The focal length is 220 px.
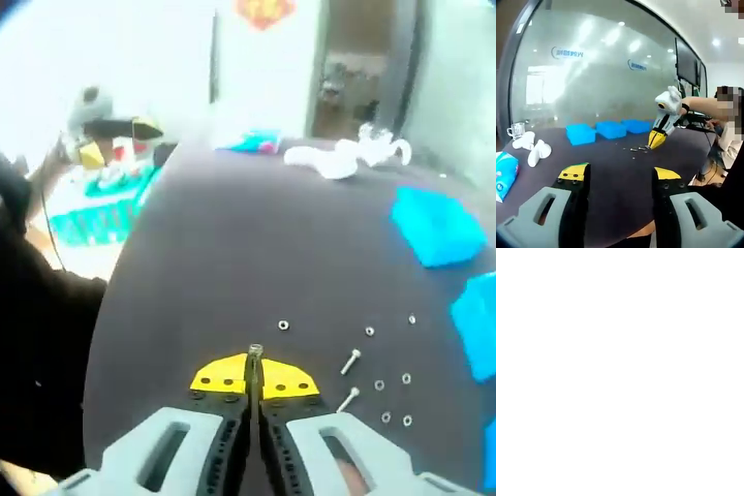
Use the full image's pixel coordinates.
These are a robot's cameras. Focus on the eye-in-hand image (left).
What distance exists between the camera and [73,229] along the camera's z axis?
1137 millimetres

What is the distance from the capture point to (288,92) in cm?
123.4

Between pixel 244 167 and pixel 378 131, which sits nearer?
pixel 244 167

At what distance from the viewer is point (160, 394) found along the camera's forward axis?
0.425 ft

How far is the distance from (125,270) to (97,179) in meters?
1.345

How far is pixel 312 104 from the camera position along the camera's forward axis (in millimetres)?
1259

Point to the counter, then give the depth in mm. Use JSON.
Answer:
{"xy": [216, 258], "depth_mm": 225}

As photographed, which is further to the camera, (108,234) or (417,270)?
(108,234)

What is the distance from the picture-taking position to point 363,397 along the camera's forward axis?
124 mm

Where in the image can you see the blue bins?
[491,323]

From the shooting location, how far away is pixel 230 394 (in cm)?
6.9

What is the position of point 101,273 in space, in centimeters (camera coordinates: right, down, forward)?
(-88.8, 14.5, 110.6)

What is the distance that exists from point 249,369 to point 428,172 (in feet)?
2.355

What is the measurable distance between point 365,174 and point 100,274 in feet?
4.495

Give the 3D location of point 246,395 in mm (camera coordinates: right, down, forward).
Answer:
(-1, 55, 68)

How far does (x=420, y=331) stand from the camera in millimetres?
157

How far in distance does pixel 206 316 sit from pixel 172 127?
1.706 m

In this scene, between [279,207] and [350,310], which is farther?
[279,207]

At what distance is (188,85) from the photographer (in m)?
1.211
